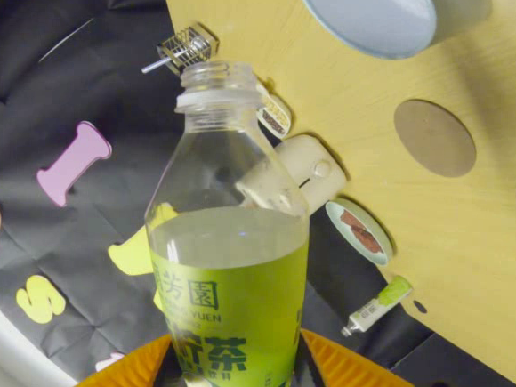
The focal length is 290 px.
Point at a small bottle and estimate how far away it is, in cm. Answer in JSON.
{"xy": [228, 218], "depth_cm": 8.7}
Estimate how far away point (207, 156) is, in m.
0.092
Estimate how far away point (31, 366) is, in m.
0.960
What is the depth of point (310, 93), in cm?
44.9
